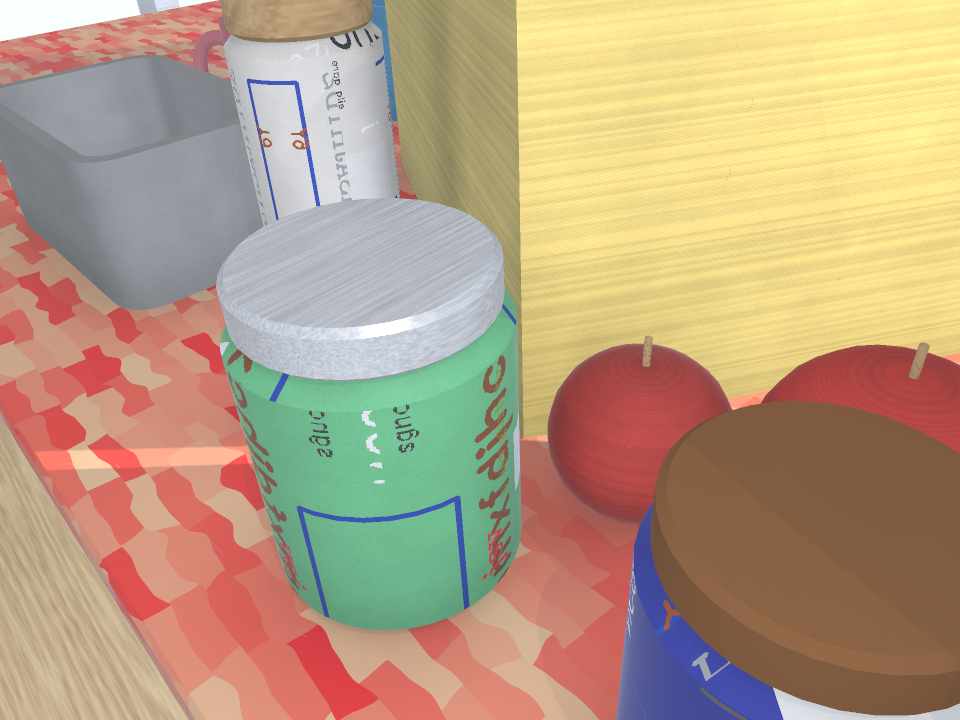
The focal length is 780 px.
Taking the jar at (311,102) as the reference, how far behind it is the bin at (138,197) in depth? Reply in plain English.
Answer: Around 63 mm deeper.
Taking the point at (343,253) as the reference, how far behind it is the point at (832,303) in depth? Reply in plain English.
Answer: Around 100 mm deeper.
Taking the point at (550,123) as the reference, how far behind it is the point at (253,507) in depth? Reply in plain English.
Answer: Around 46 mm deeper.
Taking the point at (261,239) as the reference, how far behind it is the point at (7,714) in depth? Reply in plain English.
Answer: Around 895 mm deeper.
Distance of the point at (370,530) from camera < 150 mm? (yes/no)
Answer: no
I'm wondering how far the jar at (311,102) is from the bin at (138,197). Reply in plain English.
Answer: roughly 117 mm
